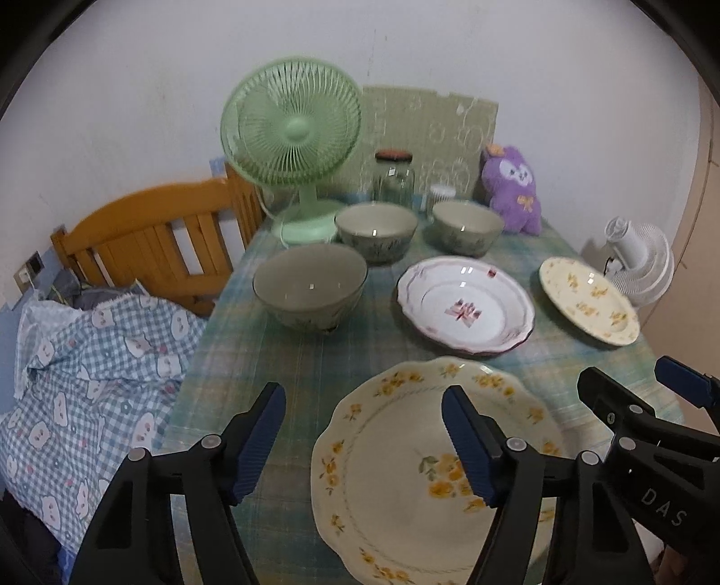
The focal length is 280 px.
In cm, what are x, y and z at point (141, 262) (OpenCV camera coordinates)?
(-70.4, -16.4, 66.5)

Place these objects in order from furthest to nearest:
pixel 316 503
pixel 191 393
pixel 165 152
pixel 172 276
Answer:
pixel 172 276, pixel 165 152, pixel 191 393, pixel 316 503

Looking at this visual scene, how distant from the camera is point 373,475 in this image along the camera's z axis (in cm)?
19.7

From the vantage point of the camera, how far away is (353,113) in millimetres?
328

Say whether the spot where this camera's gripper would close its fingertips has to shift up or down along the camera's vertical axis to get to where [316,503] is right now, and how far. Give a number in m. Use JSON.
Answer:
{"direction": "down", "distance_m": 0.099}

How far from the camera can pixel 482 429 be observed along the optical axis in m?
0.079

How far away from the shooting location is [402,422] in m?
0.233

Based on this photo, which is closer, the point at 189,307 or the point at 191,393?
the point at 191,393

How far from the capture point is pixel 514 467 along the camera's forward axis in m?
0.061

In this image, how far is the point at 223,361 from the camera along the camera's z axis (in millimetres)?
293

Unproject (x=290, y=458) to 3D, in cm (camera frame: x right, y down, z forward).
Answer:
(-6.5, 12.9, 21.6)

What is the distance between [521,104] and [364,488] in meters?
0.781

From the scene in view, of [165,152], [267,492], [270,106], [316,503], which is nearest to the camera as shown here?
[316,503]

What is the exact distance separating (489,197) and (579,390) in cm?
56.8

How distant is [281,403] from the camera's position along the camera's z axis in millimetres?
106

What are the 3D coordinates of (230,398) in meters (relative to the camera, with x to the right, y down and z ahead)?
(-0.139, 0.089, 0.258)

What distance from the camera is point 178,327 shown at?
2.167 feet

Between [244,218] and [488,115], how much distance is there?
637mm

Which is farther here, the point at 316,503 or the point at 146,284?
the point at 146,284

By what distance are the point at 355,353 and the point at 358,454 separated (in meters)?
0.121

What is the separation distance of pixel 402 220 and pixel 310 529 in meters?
0.425

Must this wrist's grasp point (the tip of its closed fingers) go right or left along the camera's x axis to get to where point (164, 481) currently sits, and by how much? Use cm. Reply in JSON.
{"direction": "left", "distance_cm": 5.9}

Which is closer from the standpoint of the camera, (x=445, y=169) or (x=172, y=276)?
(x=445, y=169)

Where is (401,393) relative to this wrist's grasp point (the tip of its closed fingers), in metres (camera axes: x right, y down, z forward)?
(0.035, 0.037, 0.112)

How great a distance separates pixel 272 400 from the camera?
9.9 centimetres

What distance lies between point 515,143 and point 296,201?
56.8cm

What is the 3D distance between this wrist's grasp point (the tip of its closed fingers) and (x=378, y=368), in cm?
16.1
